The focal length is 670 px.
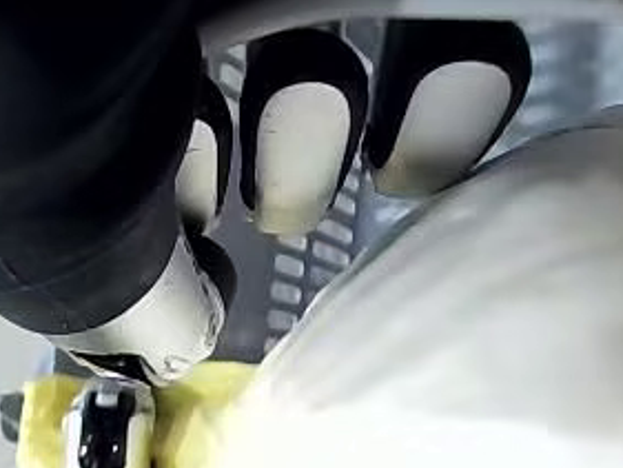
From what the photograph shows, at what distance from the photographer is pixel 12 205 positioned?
5.9 cm

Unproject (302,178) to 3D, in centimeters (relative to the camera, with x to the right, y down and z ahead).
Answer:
(-0.2, -0.9, 11.4)

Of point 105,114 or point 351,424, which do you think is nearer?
point 105,114

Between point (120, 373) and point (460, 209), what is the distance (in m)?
0.071

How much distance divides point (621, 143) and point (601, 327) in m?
0.029

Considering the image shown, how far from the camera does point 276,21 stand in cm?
8.1

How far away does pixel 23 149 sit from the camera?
54 mm

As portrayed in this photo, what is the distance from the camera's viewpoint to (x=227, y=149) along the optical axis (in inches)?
4.27

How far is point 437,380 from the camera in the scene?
114mm

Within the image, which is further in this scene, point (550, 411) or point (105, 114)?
point (550, 411)

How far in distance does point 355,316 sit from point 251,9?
6.5 centimetres

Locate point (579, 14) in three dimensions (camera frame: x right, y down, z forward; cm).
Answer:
(3.3, -2.7, 9.6)

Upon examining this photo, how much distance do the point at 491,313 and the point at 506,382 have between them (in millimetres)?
11

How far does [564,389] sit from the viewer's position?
0.104 metres

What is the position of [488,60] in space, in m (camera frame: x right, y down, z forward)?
(0.023, -0.023, 0.101)

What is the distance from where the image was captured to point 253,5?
0.255ft

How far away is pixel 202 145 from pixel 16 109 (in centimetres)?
5.0

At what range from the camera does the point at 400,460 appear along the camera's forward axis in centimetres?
11.6

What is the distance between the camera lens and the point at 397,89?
0.345 feet

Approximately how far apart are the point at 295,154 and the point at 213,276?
3.0 cm
